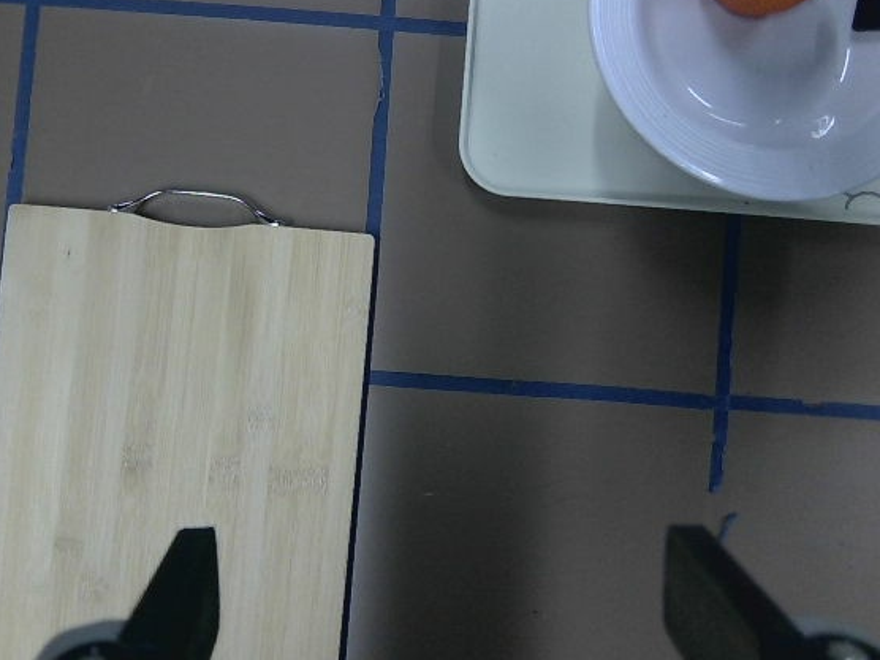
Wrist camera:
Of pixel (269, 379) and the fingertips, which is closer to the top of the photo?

pixel (269, 379)

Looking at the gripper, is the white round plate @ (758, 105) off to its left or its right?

right

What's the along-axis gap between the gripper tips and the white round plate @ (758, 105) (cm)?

29.6 centimetres

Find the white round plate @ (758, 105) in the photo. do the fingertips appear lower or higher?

lower

